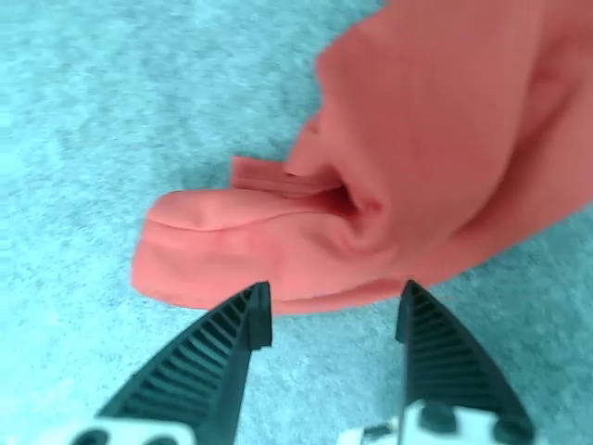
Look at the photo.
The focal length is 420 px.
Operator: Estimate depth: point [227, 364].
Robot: 9.6 centimetres
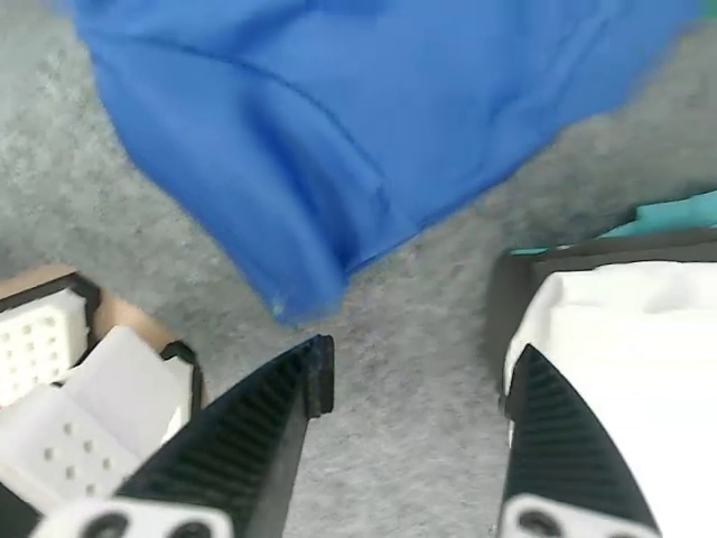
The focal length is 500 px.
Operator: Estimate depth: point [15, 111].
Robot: 19.4 centimetres
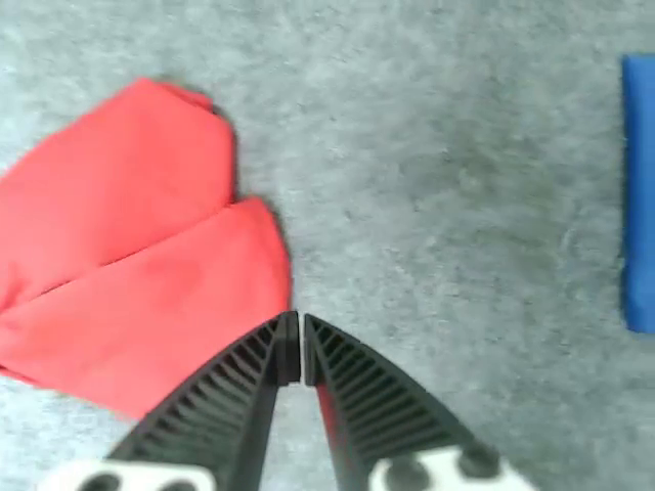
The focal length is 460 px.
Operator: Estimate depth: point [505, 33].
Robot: 25.2 centimetres
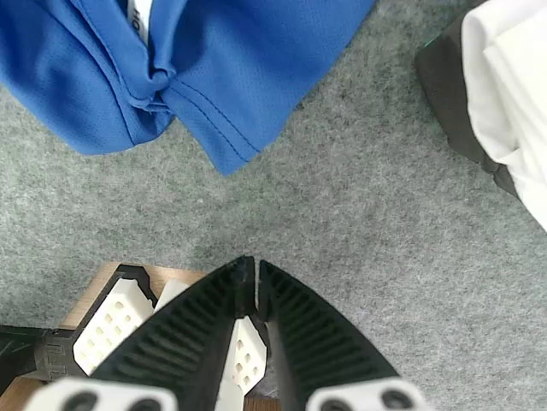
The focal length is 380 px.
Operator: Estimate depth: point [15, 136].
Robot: 18.7 centimetres
